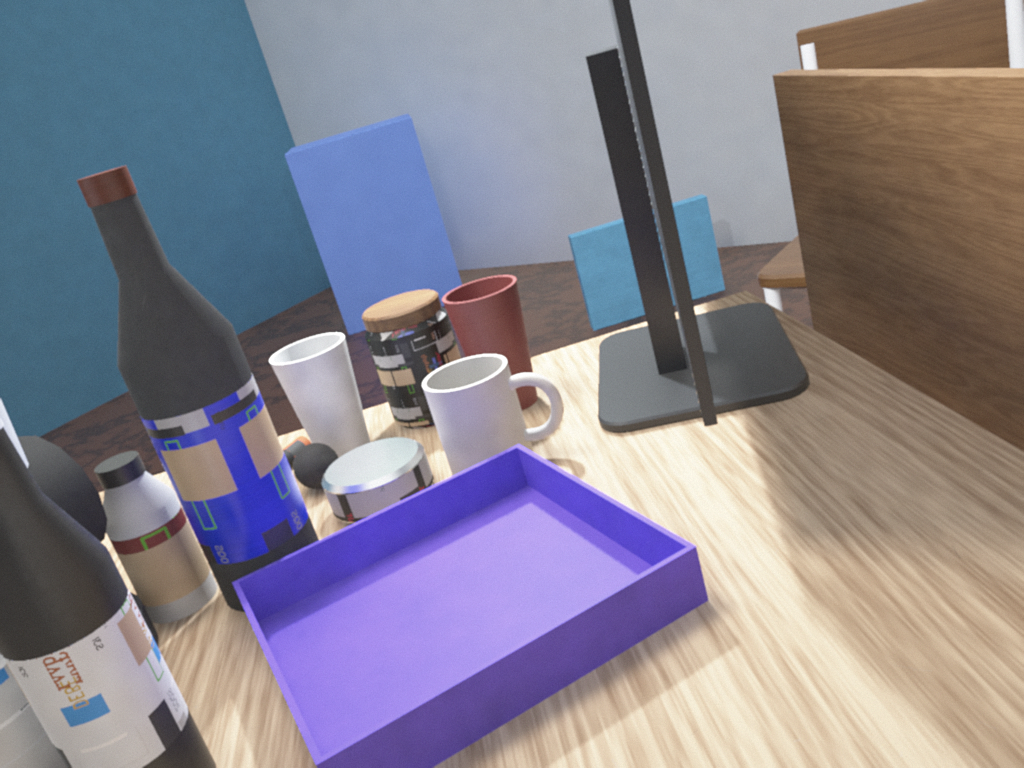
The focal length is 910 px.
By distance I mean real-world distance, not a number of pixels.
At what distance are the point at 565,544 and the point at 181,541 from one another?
0.890ft

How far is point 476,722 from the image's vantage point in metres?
0.449

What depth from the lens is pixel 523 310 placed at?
3.595m

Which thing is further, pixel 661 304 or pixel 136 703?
pixel 661 304

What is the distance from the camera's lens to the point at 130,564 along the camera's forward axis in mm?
628

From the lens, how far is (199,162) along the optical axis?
438.4 cm

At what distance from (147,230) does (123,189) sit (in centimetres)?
2.8

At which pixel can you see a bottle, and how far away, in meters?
(197, 399), 0.572 meters

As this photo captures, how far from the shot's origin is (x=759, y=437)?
659 millimetres

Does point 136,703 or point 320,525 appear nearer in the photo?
point 136,703

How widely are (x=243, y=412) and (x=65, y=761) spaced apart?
228 millimetres

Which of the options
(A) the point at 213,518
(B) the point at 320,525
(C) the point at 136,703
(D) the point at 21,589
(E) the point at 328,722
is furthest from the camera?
(B) the point at 320,525

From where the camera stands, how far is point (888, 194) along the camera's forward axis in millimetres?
756

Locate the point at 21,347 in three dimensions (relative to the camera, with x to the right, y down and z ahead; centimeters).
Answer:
(-202.8, -15.1, 375.4)

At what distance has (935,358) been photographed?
763mm

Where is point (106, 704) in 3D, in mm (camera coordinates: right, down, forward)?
(-190, 150, 425)

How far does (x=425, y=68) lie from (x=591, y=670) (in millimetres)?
3986

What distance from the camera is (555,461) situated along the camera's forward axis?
2.338ft
